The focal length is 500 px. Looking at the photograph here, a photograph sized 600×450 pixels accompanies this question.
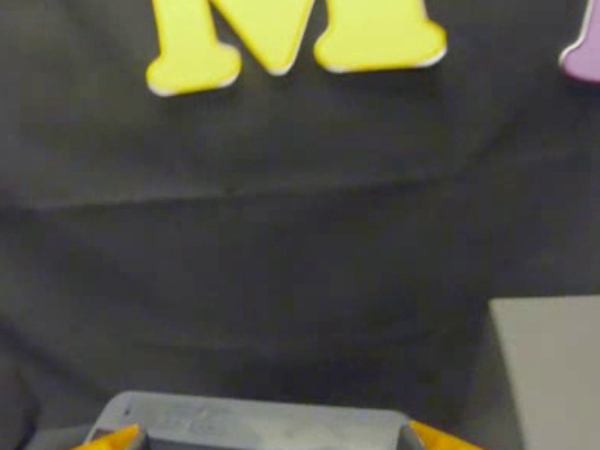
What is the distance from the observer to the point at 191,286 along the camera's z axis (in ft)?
2.608

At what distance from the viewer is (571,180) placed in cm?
65.4

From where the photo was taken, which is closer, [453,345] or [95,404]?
[453,345]

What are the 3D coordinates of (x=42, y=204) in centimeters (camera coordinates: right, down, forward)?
(-41.1, -4.1, 72.5)

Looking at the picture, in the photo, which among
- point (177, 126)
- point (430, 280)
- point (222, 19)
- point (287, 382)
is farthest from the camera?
point (287, 382)

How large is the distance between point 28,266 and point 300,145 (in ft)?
1.804

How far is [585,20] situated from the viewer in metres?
0.513

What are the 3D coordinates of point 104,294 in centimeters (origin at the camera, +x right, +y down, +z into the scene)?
(-34.2, 13.7, 82.2)

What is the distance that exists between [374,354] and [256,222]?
36.4 cm

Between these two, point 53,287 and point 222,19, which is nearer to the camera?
point 222,19

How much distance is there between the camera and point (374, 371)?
2.921 feet

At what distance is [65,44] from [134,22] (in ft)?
0.359

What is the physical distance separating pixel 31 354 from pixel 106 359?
0.192 metres

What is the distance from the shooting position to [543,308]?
1.094 ft

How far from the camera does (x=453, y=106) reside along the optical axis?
598 mm

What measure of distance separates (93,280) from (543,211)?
2.433 feet

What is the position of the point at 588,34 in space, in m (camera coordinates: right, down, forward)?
(0.375, -0.285, 0.523)

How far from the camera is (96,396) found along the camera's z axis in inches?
39.81

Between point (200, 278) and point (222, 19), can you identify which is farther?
point (200, 278)

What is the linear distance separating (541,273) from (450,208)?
0.223 metres

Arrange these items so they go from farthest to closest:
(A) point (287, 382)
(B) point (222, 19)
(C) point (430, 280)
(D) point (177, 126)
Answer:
1. (A) point (287, 382)
2. (C) point (430, 280)
3. (D) point (177, 126)
4. (B) point (222, 19)

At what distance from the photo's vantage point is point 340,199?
0.687 metres

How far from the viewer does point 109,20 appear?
55.0 centimetres
